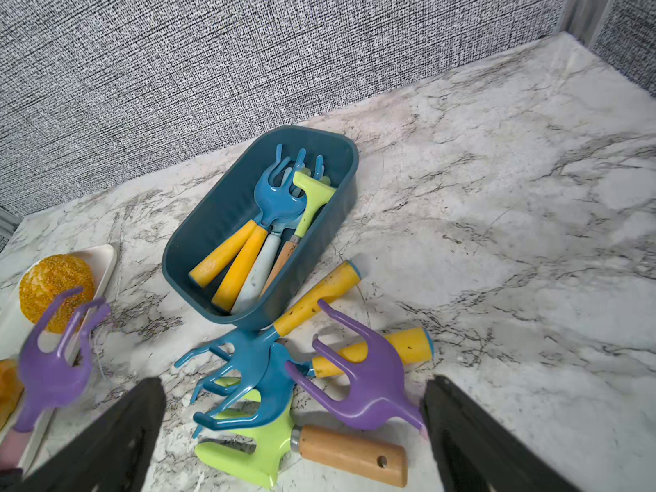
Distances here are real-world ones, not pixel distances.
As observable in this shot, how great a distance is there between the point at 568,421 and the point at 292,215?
0.287m

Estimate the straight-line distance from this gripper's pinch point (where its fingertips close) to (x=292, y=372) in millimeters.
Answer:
175

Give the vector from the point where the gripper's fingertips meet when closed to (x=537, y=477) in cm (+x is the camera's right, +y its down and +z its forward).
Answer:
(5.6, -0.3, -3.0)

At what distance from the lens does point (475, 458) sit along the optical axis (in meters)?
0.082

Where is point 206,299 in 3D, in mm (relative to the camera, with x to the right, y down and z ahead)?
(-145, 59, 311)

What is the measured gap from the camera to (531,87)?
1.298ft

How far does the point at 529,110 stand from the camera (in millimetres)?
376

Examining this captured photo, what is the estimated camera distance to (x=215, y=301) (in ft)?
0.992

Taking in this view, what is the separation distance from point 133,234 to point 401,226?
0.449m

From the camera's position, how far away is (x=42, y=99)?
0.409 metres

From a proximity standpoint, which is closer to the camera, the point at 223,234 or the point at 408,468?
the point at 408,468

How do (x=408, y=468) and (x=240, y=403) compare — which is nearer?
(x=408, y=468)

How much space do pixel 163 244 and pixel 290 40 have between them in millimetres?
355

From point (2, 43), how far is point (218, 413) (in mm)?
593

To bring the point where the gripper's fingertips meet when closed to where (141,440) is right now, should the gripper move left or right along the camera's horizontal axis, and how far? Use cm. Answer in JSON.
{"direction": "left", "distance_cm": 4.5}

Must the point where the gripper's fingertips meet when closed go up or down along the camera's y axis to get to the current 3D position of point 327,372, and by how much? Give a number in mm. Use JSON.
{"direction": "down", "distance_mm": 58}

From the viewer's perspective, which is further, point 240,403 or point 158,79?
point 158,79

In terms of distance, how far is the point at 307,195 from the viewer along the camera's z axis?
33.7 centimetres

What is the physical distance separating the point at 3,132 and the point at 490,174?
814 mm

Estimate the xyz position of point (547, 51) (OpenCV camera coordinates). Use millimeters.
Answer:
(306, -257, 426)

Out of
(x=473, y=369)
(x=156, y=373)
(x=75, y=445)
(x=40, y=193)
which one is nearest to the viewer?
(x=75, y=445)

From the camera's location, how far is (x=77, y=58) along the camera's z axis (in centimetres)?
37.4

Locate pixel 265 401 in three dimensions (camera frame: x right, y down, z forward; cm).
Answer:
(-6.0, 13.5, 25.5)

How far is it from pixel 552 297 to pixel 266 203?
11.66 inches

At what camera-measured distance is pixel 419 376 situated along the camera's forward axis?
25.4 centimetres

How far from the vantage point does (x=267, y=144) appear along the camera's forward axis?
0.374 m

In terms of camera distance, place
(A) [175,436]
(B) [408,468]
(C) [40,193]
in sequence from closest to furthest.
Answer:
1. (B) [408,468]
2. (A) [175,436]
3. (C) [40,193]
